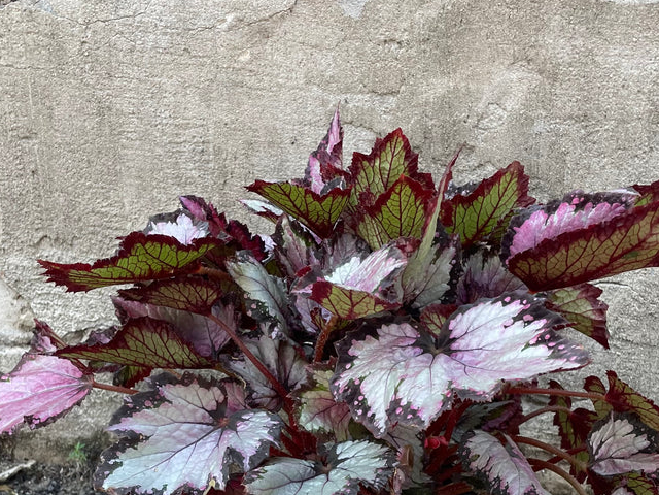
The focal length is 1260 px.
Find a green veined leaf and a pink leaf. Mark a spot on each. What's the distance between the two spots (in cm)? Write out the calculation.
Green veined leaf: pixel (136, 263), depth ≈ 110.5 cm
Pink leaf: pixel (450, 362), depth ≈ 104.8 cm
Offset across the image ≈ 28.6 cm
Depth offset = 110.5 - 104.8 = 5.7 cm
Total distance = √(offset across the image² + depth offset²) = √(28.6² + 5.7²) = 29.2 cm
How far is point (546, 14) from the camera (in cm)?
148.8
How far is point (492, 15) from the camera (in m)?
1.494
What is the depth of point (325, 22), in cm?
151.5
